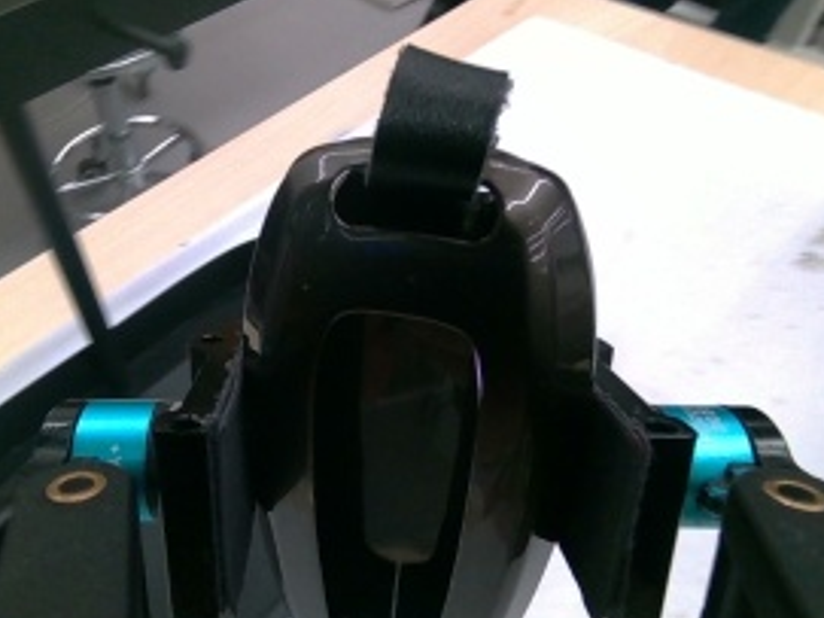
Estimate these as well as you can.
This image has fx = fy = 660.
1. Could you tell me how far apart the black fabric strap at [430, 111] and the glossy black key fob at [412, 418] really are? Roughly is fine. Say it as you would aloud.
Thirty-seven millimetres.
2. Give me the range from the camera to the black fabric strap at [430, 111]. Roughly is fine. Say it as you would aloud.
Seventy-one millimetres.
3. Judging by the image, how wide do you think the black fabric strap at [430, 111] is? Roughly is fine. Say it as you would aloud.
Twelve millimetres.
